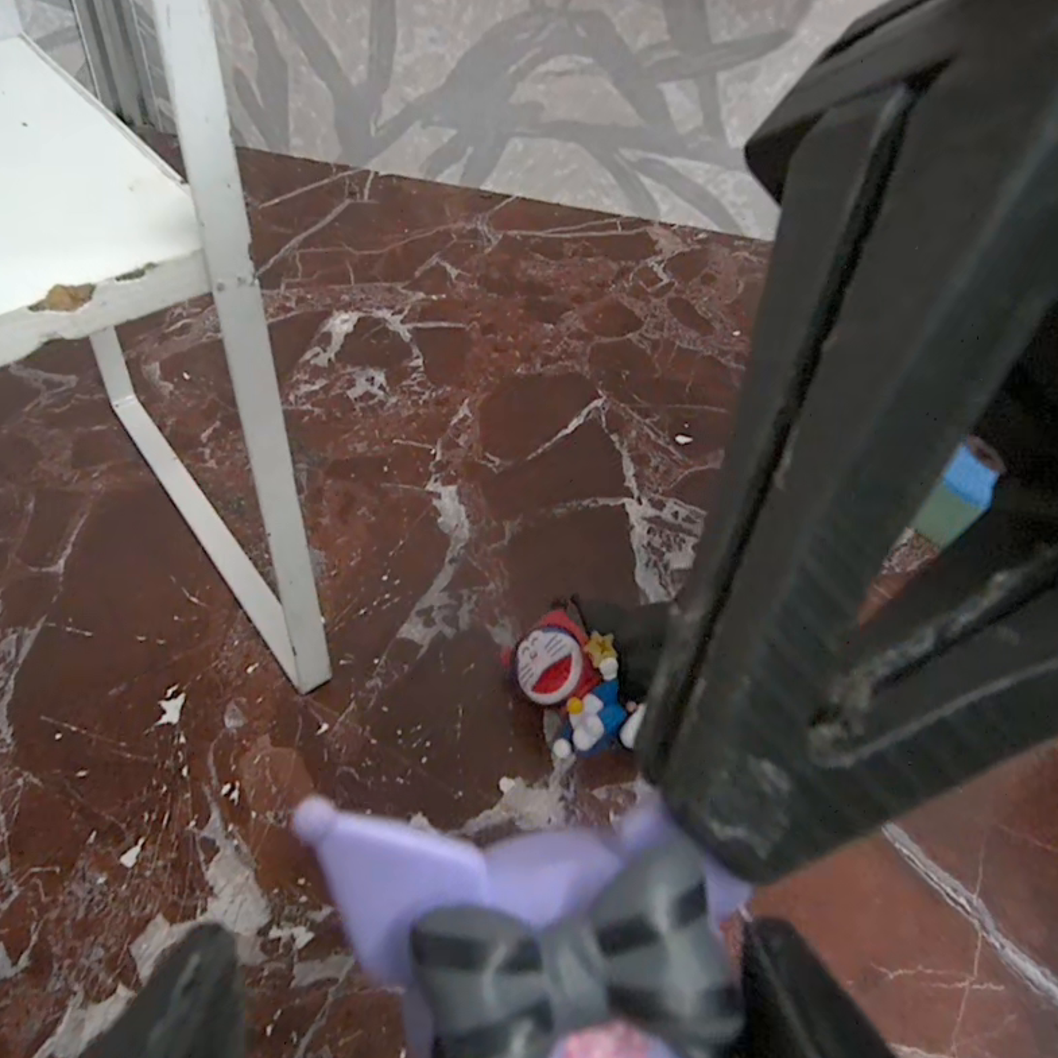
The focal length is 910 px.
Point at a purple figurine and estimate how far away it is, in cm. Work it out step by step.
Position in the image: (551, 949)
Endpoints: (409, 1040), (741, 883)
Apparent size = sqrt((741 - 409)^2 + (1040 - 883)^2) = 367 px
True size ≈ 3.5 cm
Depth = focal length * true size / apparent size = 910 * 3.5 / 367 = 8.7 cm
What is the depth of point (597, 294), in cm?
51.4
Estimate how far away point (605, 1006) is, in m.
0.08
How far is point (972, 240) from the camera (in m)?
0.08
